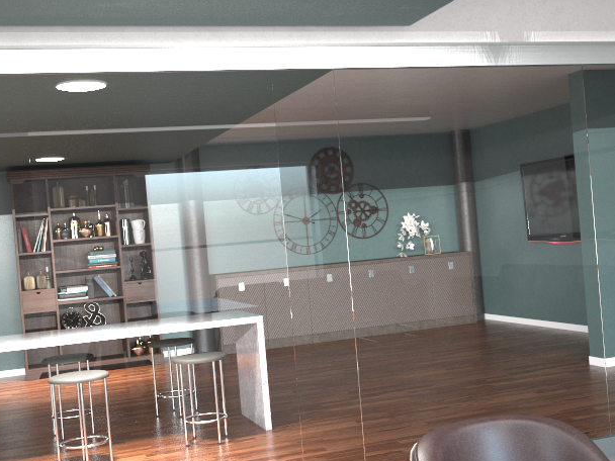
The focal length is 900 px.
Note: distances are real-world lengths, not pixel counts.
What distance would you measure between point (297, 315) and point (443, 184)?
0.90 metres

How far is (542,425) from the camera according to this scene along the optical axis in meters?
1.86

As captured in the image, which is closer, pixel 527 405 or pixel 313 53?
pixel 313 53

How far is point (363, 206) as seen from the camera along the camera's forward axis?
3.89m

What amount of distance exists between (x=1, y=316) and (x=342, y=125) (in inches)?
62.5

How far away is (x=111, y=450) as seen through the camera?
11.6 feet

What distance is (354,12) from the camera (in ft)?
11.6

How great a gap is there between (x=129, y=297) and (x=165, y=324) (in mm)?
177

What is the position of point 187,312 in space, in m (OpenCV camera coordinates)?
(-0.48, 0.33, 3.64)

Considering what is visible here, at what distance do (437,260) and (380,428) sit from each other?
781 mm

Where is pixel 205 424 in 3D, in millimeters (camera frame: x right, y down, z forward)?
(-413, 788, 3649)

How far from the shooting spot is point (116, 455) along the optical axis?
3536 mm

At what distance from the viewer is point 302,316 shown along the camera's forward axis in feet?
12.4

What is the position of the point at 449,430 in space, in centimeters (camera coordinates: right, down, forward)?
(29, 41, 183)

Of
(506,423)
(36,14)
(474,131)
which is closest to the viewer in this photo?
(506,423)

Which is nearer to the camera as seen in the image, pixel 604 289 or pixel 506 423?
pixel 506 423

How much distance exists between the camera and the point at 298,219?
3.80 meters

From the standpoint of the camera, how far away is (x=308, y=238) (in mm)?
3809

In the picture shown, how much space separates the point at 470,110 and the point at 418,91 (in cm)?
27

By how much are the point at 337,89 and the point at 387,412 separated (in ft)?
4.67

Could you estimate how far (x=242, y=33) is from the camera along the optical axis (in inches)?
144

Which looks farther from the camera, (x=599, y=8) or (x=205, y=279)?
(x=599, y=8)

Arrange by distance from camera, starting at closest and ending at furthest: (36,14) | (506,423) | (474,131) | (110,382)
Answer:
(506,423), (36,14), (110,382), (474,131)
